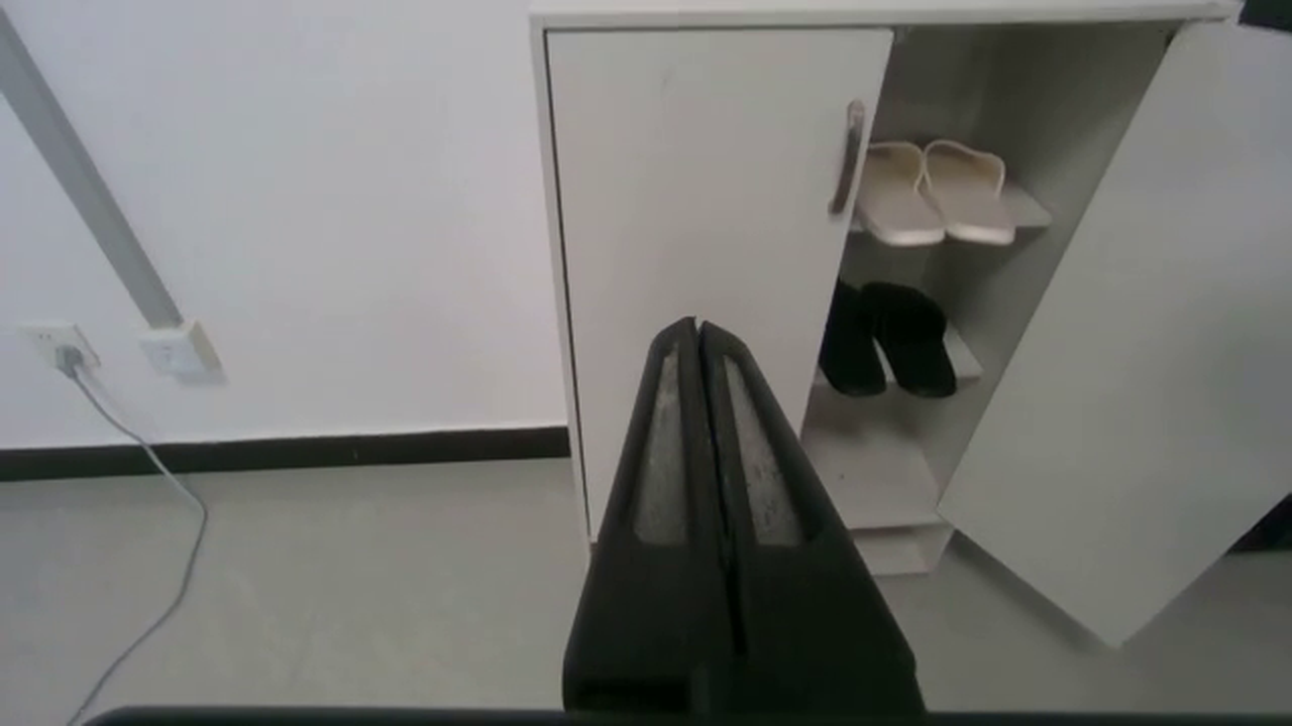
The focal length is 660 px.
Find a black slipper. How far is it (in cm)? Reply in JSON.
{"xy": [909, 313], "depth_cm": 77.1}
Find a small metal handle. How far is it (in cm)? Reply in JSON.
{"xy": [854, 107], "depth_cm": 45.3}
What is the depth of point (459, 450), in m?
1.025
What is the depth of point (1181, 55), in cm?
46.0
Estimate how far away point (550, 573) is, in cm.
90.8
